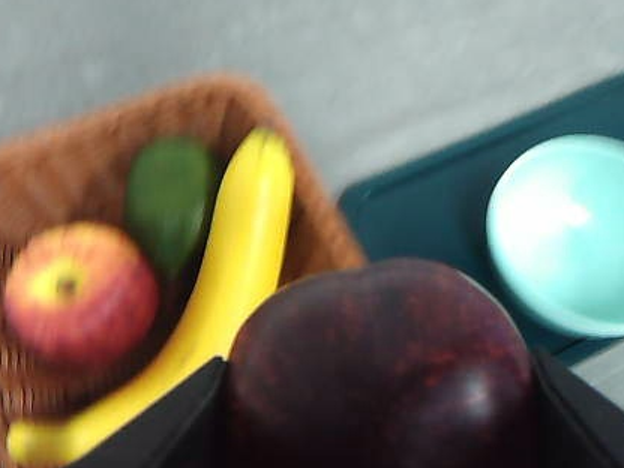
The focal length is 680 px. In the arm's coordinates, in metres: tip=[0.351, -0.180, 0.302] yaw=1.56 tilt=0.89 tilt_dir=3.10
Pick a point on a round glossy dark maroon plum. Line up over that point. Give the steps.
Round glossy dark maroon plum: at (381, 441)
Where the gripper would land: (387, 373)
Offset right in the image ≈ -0.003 m
Offset up in the image ≈ -0.017 m
Image right, in the arm's axes = (cos(yaw), sin(yaw)) = (cos(1.56), sin(1.56)) = (0.011, 1.000)
Image up, in the arm's axes = (-sin(yaw), cos(yaw)) = (-1.000, 0.011)
Move = offset right · image right + offset up · image up = -0.003 · (0.011, 1.000) + (-0.017) · (-1.000, 0.011) = (0.017, -0.003) m
Goal = tip + move = (0.351, -0.180) + (0.017, -0.003) = (0.368, -0.183) m
Length of the move = √(0.017² + (-0.003)²) = 0.017 m
Already lined up (within 0.02 m)? 0.017 < 0.02, so yes
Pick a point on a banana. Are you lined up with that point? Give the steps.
Banana: at (239, 275)
Where the gripper would land: (387, 373)
Offset right in the image ≈ -0.065 m
Offset up in the image ≈ 0.110 m
Image right, in the arm's axes = (cos(yaw), sin(yaw)) = (cos(1.56), sin(1.56)) = (0.011, 1.000)
Image up, in the arm's axes = (-sin(yaw), cos(yaw)) = (-1.000, 0.011)
Move = offset right · image right + offset up · image up = -0.065 · (0.011, 1.000) + 0.110 · (-1.000, 0.011) = (-0.111, -0.064) m
Goal = tip + move = (0.351, -0.180) + (-0.111, -0.064) = (0.240, -0.244) m
Length of the move = √((-0.111)² + (-0.064)²) = 0.128 m
Lined up (within 0.02 m)? 0.128 ≥ 0.02, so no
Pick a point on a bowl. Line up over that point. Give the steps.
Bowl: at (599, 239)
Where the gripper would land: (387, 373)
Offset right in the image ≈ 0.150 m
Offset up in the image ≈ 0.171 m
Image right, in the arm's axes = (cos(yaw), sin(yaw)) = (cos(1.56), sin(1.56)) = (0.011, 1.000)
Image up, in the arm's axes = (-sin(yaw), cos(yaw)) = (-1.000, 0.011)
Move = offset right · image right + offset up · image up = 0.150 · (0.011, 1.000) + 0.171 · (-1.000, 0.011) = (-0.169, 0.152) m
Goal = tip + move = (0.351, -0.180) + (-0.169, 0.152) = (0.182, -0.028) m
Length of the move = √((-0.169)² + 0.152²) = 0.227 m
Already lined up (within 0.02 m)? 0.227 ≥ 0.02, so no
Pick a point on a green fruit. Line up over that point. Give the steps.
Green fruit: at (176, 177)
Where the gripper would land: (387, 373)
Offset right in the image ≈ -0.104 m
Offset up in the image ≈ 0.164 m
Image right, in the arm's axes = (cos(yaw), sin(yaw)) = (cos(1.56), sin(1.56)) = (0.011, 1.000)
Image up, in the arm's axes = (-sin(yaw), cos(yaw)) = (-1.000, 0.011)
Move = offset right · image right + offset up · image up = -0.104 · (0.011, 1.000) + 0.164 · (-1.000, 0.011) = (-0.165, -0.102) m
Goal = tip + move = (0.351, -0.180) + (-0.165, -0.102) = (0.186, -0.282) m
Length of the move = √((-0.165)² + (-0.102)²) = 0.194 m
Already lined up (within 0.02 m)? 0.194 ≥ 0.02, so no
